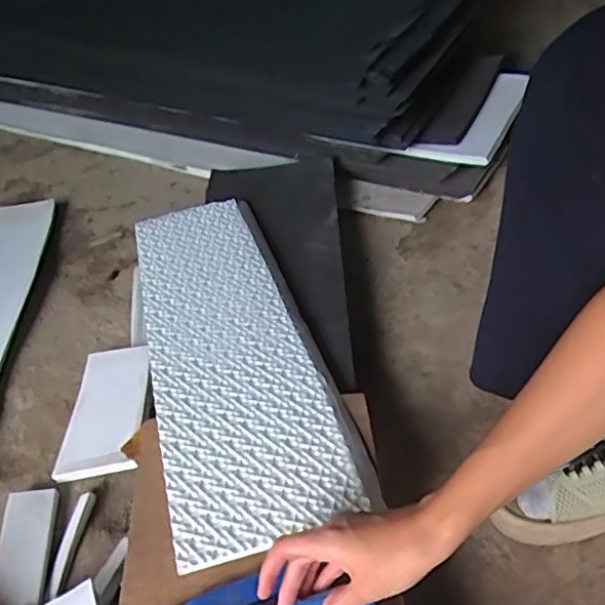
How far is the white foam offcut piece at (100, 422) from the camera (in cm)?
70.4
